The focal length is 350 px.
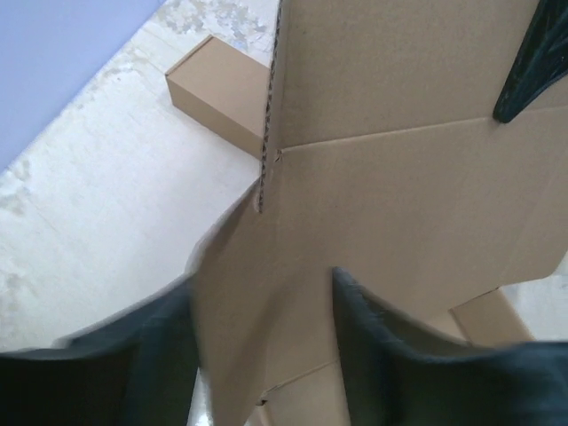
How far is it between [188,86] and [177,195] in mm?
136

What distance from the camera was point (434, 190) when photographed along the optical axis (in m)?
0.199

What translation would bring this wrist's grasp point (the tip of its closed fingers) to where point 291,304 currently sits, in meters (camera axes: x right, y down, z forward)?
(0.009, 0.027, 0.052)

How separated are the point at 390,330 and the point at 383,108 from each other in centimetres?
10.6

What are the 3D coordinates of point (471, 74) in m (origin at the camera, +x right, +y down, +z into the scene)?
(0.088, -0.068, 0.165)

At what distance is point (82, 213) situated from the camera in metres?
0.408

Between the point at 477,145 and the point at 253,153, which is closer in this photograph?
the point at 477,145

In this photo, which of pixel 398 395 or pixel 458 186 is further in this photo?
pixel 458 186

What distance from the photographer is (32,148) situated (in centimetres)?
43.8

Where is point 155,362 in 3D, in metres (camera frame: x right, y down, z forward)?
(-0.033, 0.036, 0.084)

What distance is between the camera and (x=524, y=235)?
0.864ft

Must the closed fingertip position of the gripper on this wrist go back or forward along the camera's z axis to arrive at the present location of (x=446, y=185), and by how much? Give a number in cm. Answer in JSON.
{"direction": "forward", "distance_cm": 5.3}

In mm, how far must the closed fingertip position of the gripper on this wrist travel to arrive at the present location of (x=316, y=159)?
53

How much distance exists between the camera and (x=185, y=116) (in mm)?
469

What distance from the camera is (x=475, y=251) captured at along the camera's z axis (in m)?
0.251

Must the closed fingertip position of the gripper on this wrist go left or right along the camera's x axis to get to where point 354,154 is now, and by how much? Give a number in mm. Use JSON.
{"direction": "right", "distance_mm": 38}

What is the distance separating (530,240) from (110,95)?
20.46 inches

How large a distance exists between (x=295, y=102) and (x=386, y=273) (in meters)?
0.134

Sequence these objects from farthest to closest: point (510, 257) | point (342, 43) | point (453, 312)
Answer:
point (453, 312)
point (510, 257)
point (342, 43)

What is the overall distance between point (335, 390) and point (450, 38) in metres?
0.320

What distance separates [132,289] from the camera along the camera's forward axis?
377mm

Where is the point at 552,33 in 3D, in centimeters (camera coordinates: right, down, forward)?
(12.4, -8.6, 16.1)

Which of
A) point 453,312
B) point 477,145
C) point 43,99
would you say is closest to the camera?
point 477,145

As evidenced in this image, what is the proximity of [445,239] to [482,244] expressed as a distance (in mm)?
42

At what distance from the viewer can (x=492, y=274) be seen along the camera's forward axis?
279 mm

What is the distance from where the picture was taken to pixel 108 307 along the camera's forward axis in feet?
1.210

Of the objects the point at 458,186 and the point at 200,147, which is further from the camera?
the point at 200,147
